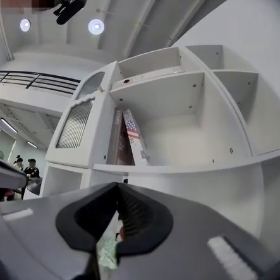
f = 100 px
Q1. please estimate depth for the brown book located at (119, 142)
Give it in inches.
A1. 13.5 in

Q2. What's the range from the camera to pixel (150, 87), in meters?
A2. 0.357 m

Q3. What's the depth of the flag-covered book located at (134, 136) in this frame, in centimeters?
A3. 33.0 cm

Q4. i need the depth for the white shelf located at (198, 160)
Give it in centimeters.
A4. 41.1 cm

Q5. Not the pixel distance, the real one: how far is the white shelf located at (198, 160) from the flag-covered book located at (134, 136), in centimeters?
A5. 31.2 cm

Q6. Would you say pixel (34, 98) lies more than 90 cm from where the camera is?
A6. yep

